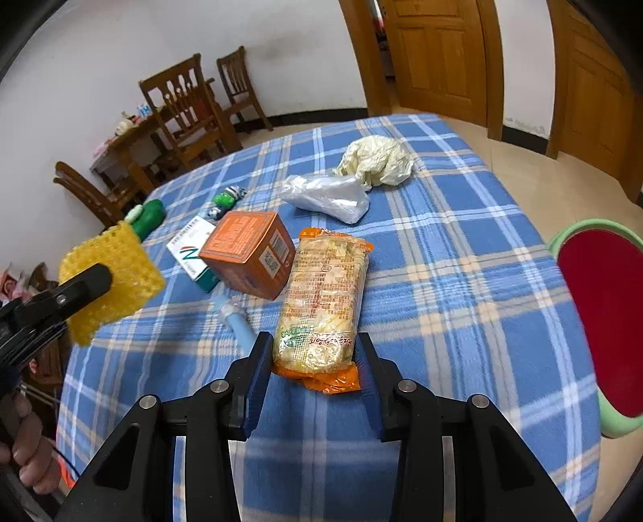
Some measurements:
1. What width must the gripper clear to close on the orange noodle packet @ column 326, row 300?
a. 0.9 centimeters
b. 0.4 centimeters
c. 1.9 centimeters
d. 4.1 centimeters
d
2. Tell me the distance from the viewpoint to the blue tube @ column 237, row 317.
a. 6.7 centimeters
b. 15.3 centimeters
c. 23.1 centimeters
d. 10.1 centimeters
b
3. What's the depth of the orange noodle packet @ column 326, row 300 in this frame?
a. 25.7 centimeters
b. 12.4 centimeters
b
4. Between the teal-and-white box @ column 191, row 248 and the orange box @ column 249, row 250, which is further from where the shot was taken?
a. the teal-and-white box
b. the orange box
a
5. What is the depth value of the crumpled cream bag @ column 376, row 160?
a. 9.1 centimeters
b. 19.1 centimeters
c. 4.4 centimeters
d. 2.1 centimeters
b
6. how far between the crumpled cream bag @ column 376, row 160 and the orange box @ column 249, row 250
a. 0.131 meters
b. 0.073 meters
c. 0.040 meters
a
